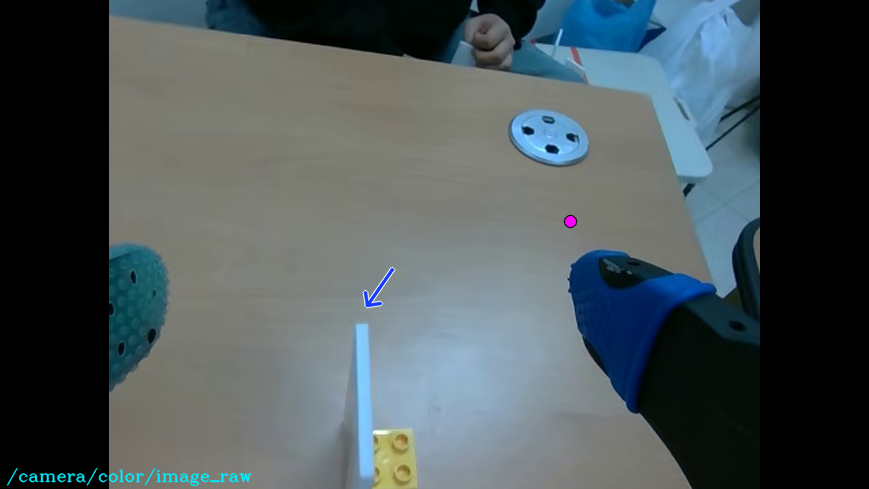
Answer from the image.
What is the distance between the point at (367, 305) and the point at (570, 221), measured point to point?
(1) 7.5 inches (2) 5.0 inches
(1)
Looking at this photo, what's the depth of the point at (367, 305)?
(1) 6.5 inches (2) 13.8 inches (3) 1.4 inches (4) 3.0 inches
(2)
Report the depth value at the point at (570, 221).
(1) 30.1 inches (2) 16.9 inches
(2)
